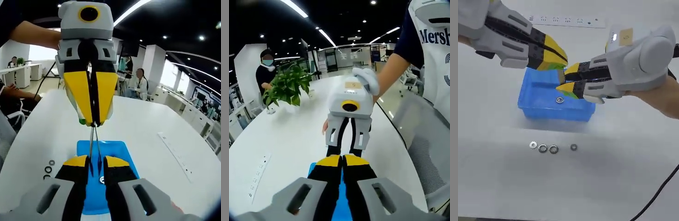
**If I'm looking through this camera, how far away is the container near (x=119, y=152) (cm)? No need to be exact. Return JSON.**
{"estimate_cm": 24}

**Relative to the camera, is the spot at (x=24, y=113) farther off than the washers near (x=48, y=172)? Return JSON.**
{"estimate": true}

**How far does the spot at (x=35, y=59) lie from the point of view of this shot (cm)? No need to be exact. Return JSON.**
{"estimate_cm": 297}

